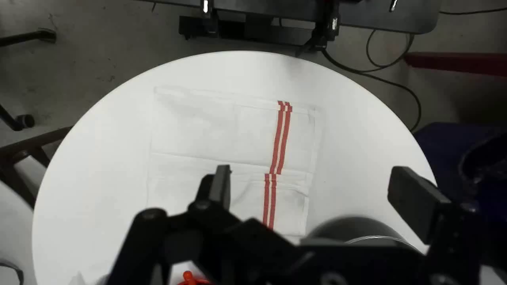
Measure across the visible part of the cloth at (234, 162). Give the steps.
True size ≈ 33.9 cm
Endpoints: (150, 150), (312, 174)
Size in pixels = √((312 − 150)² + (174 − 150)²) = 164 px
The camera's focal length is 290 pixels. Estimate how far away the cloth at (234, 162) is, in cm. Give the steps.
Distance = focal length × true size / size in pixels = 290 × 33.9 / 164 = 59.9 cm
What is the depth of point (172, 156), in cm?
59.6
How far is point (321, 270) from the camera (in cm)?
7.5
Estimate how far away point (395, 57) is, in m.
1.28
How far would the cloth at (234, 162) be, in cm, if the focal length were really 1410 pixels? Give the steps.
Distance = focal length × true size / size in pixels = 1410 × 33.9 / 164 = 291.5 cm
